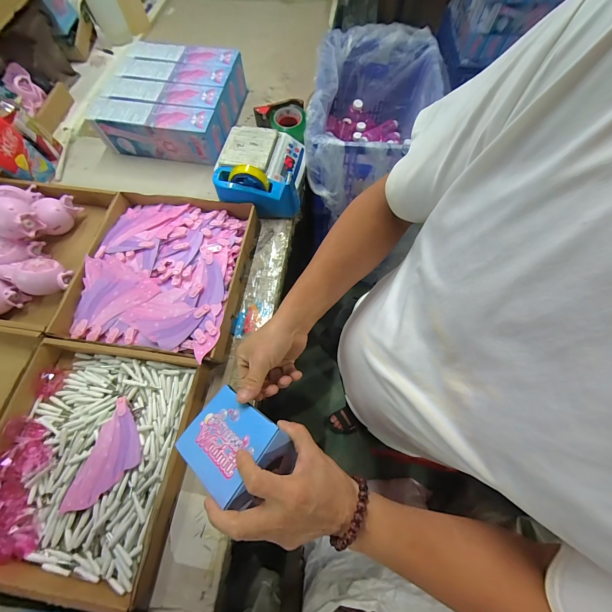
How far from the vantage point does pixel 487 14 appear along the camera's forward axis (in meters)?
1.329

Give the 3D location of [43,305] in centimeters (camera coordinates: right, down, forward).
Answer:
(-59.7, -0.1, 62.5)

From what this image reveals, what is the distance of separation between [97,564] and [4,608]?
155 millimetres

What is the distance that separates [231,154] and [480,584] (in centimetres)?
87.2

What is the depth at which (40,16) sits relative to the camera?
0.818 metres

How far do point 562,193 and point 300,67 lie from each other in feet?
3.866

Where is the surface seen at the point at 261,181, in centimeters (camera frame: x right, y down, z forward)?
(-10.5, -29.4, 65.2)

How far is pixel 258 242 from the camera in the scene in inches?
27.56

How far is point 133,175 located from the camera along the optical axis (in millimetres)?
794

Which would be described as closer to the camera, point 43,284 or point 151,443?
point 151,443

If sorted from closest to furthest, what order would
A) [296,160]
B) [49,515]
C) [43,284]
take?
1. [49,515]
2. [43,284]
3. [296,160]

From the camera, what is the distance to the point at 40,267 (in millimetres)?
601

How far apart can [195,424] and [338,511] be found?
0.183 m

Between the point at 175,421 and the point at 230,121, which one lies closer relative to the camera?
the point at 175,421

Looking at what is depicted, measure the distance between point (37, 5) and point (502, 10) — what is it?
1.844m

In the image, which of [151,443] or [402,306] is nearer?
[402,306]

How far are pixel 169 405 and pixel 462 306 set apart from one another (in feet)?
1.772

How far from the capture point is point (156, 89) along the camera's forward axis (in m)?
0.752

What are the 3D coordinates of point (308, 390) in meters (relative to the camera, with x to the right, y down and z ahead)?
(0.009, 0.391, 1.272)

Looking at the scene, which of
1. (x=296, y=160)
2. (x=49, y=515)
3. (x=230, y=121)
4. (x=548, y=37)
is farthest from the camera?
(x=230, y=121)

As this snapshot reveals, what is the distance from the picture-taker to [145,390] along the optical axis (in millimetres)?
549

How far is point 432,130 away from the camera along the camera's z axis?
27.3 cm

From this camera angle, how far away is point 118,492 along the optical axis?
48.4 centimetres
